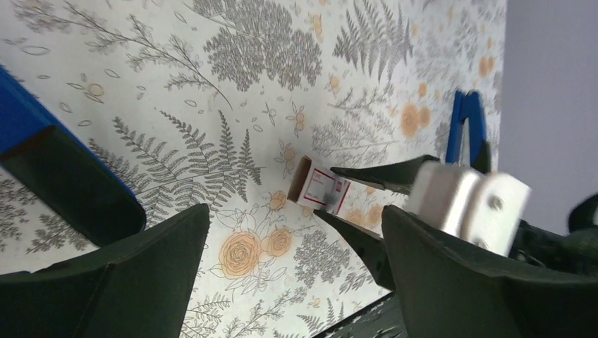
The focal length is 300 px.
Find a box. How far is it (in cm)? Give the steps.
Position in the image: (318, 189)
Edge pixels: (311, 207), (326, 168)
Size in the image = √((326 - 311)² + (207 - 168)²) = 42 px
Real size ≈ 3.7 cm
Depth = focal length × real size / size in the image = 300 × 3.7 / 42 = 26.4 cm
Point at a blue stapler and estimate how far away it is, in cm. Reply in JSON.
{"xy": [46, 158], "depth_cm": 13.0}
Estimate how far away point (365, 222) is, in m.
0.366
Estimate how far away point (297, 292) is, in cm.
30.2
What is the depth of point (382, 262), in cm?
19.3
